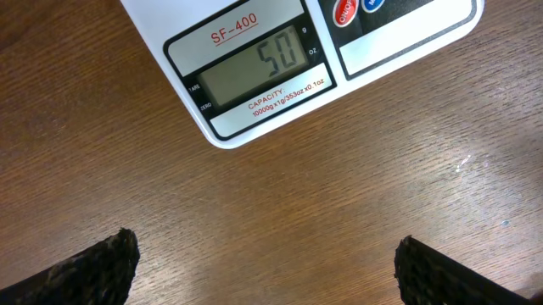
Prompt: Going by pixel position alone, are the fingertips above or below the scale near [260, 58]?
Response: Below.

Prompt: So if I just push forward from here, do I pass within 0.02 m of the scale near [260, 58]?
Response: No.

